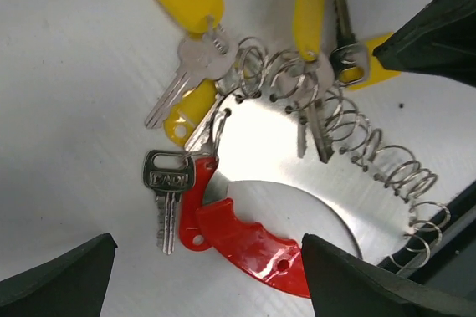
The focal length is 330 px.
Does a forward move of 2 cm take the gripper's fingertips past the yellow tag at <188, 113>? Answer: No
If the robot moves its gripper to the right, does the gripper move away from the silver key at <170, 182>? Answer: Yes
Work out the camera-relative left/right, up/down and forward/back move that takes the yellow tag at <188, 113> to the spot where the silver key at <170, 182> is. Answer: 0.9 cm to the left, 3.1 cm down, 0.4 cm forward
